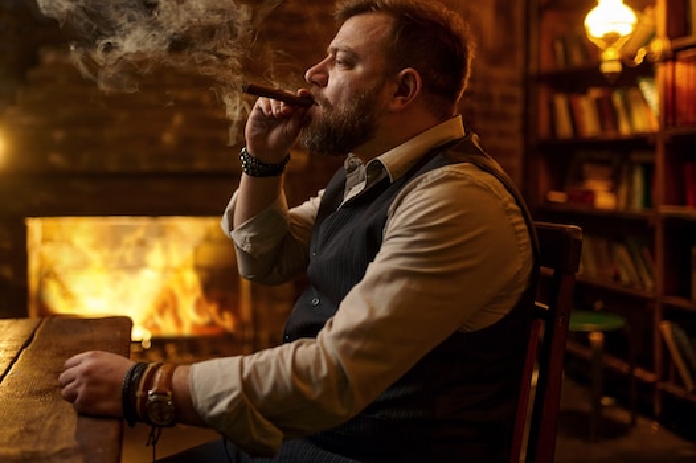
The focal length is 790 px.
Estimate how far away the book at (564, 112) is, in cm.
432.0
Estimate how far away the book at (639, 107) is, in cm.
375.2
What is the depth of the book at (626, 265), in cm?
388.9
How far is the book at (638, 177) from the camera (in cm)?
381.2
